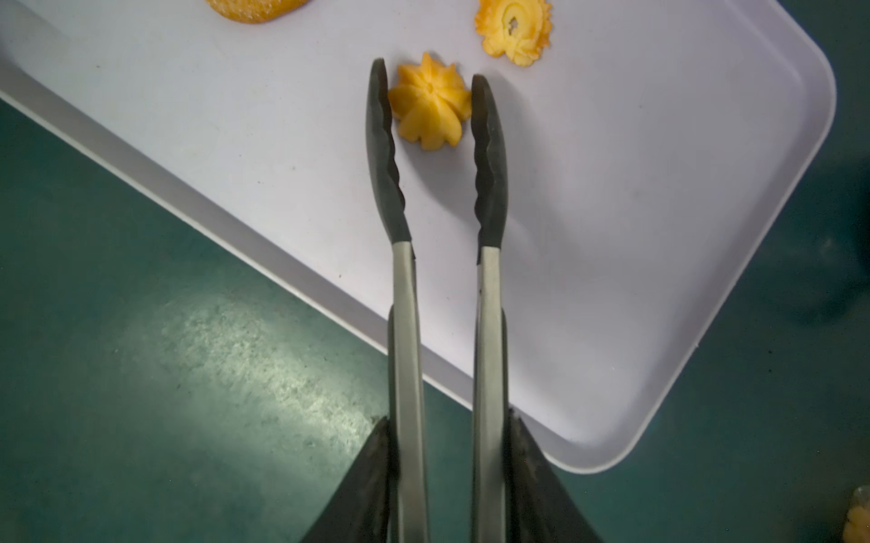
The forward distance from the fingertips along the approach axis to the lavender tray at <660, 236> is 11 centimetres.
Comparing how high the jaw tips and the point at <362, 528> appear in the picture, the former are higher.
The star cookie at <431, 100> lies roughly 14 centimetres from the fingertips.
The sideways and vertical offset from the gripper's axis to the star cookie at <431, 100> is 1 centimetre left and 9 centimetres up.
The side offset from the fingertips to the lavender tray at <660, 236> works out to 13 centimetres right.
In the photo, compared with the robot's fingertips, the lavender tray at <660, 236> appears higher.
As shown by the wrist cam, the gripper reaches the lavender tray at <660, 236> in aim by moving up.
